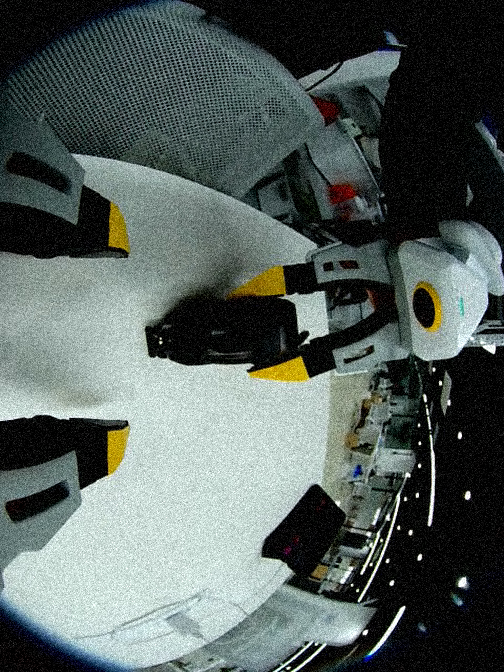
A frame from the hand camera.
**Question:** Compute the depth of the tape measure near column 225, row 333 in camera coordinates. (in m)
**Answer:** 0.144 m.

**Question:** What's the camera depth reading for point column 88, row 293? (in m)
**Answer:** 0.126 m.

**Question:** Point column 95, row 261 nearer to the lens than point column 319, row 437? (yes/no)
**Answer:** Yes.

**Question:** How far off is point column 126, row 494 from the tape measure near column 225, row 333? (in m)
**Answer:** 0.156 m.

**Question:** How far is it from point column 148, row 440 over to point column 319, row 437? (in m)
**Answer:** 0.375 m.

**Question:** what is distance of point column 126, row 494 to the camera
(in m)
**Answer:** 0.134 m.

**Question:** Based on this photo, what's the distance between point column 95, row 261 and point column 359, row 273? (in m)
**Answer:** 0.189 m.

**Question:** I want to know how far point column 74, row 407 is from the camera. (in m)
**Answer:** 0.115 m.

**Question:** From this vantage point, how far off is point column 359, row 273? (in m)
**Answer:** 0.137 m.

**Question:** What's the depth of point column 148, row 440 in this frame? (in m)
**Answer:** 0.156 m.

